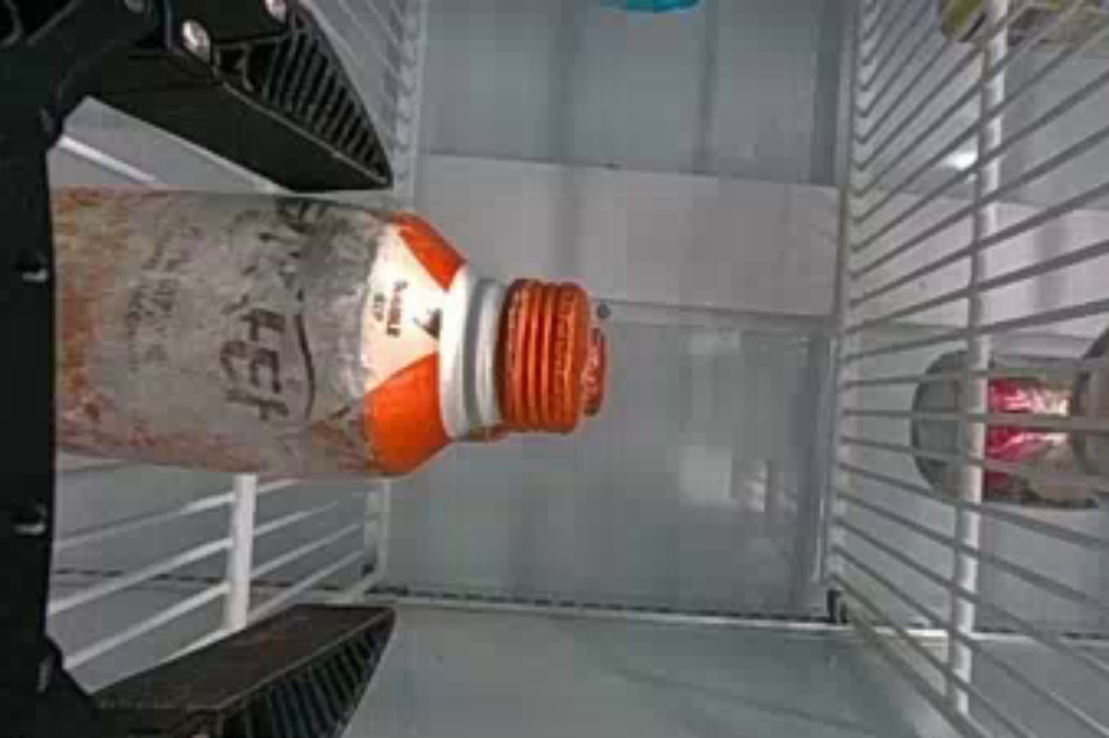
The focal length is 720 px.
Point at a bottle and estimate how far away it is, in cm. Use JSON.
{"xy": [254, 329], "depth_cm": 14.7}
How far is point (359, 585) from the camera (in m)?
0.400
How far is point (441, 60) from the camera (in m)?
0.462
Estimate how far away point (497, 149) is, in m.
0.463
